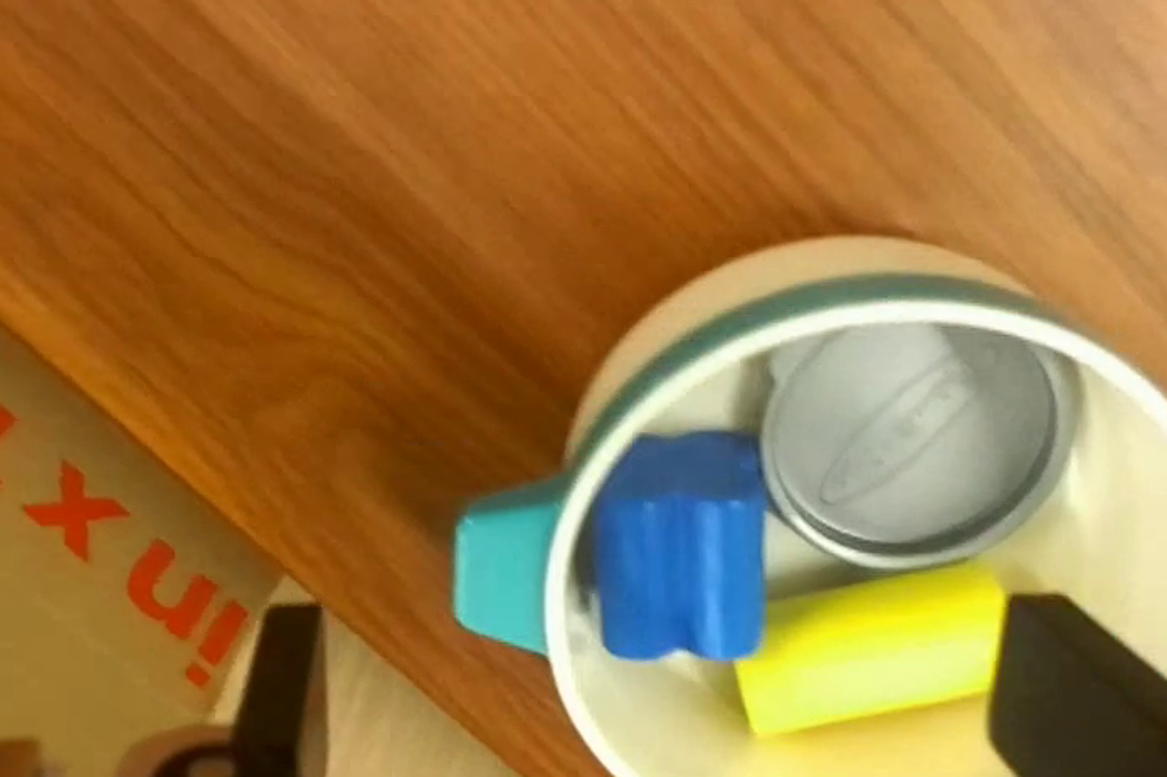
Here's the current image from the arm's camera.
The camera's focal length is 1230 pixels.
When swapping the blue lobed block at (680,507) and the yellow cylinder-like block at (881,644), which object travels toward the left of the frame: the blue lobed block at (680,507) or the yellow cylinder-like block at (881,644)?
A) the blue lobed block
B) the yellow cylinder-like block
B)
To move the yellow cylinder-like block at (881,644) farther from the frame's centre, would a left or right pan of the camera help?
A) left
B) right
A)
